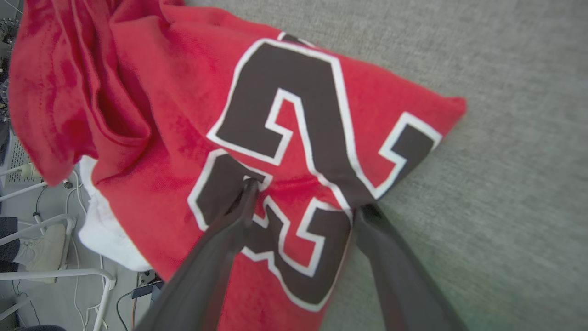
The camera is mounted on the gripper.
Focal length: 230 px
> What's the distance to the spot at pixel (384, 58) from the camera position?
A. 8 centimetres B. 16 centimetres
A.
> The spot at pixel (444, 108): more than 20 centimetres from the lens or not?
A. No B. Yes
A.
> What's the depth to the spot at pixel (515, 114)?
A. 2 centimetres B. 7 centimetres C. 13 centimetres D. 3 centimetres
B.
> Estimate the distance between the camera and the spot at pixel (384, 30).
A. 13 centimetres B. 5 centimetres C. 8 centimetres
C.
